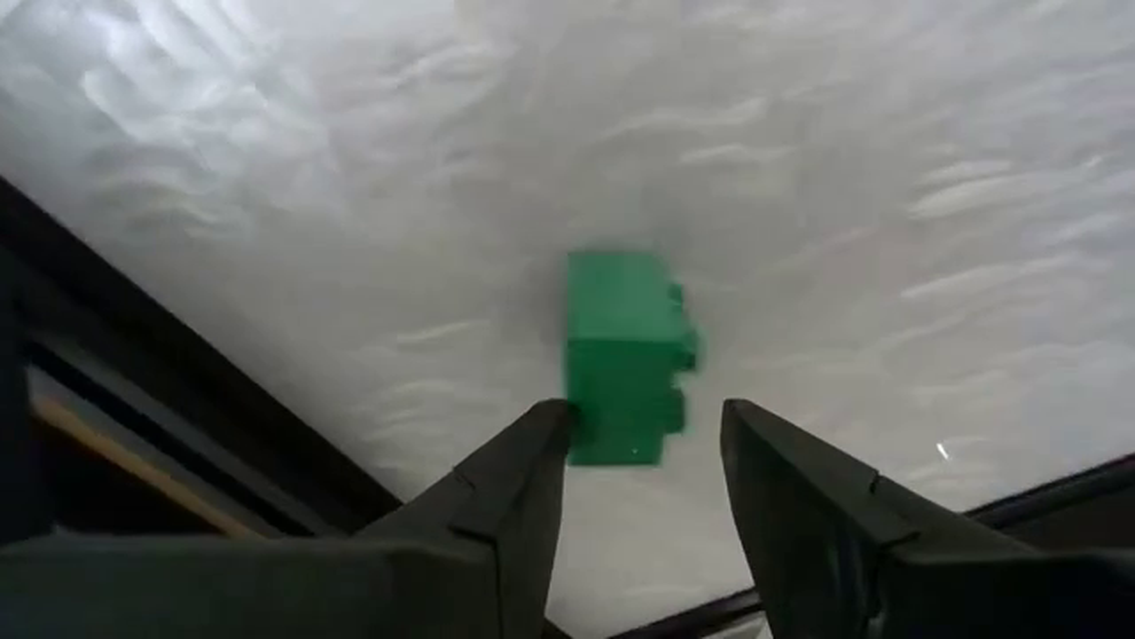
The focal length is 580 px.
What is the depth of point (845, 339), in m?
0.150
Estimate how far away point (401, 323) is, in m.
0.139
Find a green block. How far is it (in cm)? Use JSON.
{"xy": [632, 338], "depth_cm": 10.1}
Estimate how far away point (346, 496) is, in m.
0.163
